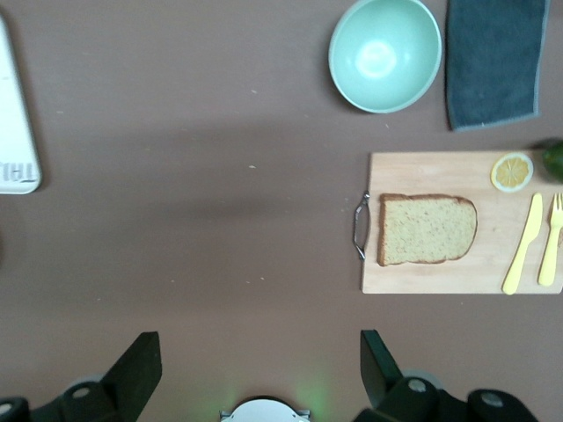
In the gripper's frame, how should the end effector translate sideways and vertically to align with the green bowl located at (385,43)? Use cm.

Right 14.8cm and up 24.7cm.

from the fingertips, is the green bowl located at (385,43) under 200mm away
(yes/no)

No.

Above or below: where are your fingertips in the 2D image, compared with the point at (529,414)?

Above.

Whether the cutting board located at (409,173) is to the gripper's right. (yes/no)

Yes.

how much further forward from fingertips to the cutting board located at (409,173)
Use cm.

~34.8cm.

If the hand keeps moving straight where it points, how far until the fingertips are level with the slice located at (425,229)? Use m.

~0.364m.

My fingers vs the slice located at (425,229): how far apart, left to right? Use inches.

Right 9.3in.

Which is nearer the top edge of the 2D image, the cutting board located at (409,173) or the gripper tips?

The cutting board located at (409,173).

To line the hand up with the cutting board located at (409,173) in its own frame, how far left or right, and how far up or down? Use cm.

Right 20.0cm and up 7.7cm.

